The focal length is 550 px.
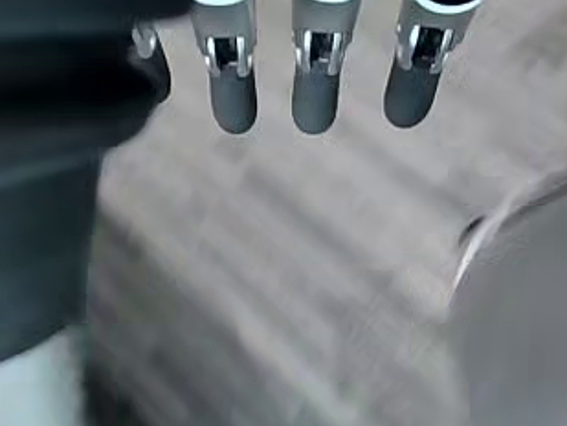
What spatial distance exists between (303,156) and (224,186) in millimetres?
127

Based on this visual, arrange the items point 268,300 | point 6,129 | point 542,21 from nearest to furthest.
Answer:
point 6,129 < point 542,21 < point 268,300

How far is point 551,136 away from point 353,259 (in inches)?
10.12

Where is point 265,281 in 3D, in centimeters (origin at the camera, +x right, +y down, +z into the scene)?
(-2.5, 9.5, 74.8)

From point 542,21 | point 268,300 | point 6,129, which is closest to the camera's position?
point 6,129

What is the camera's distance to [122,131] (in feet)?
0.22

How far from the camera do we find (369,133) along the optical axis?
0.69 m

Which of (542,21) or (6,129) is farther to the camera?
(542,21)

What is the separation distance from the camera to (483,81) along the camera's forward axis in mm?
625

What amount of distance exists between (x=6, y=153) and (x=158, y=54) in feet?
0.34

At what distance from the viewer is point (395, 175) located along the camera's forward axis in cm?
66.7

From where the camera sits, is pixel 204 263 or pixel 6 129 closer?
pixel 6 129

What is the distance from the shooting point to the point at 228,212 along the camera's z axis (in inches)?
30.65

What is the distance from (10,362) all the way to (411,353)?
62.7 centimetres

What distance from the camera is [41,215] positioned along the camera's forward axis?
2.66 inches

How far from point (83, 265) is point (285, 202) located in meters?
0.66

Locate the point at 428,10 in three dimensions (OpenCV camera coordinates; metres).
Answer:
(0.032, -0.044, 0.126)

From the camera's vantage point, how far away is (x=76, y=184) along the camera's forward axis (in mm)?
70

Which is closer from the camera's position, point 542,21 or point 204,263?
point 542,21

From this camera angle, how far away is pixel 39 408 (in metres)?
0.08

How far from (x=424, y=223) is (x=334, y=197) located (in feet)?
0.39

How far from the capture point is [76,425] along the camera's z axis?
96 millimetres

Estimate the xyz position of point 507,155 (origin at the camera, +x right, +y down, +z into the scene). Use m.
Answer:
(0.242, -0.061, 0.608)
